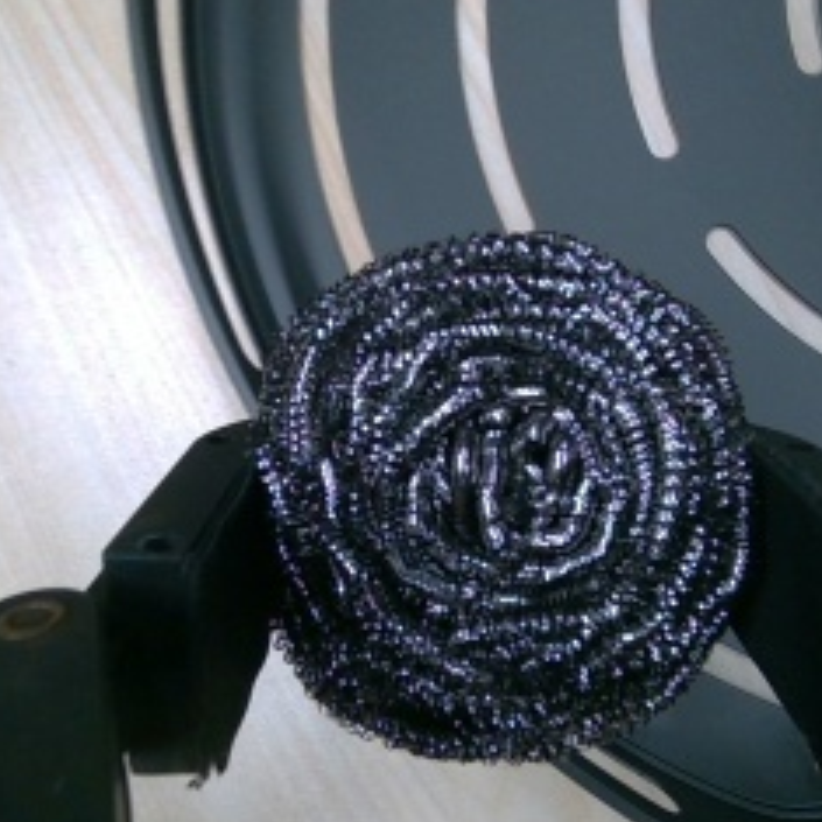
Before I do anything, I need to know how wide the round steel-wool scouring ball at pixel (501,428) is. [cm]
5.1
Let me know the depth of the round steel-wool scouring ball at pixel (501,428). [cm]
7.9
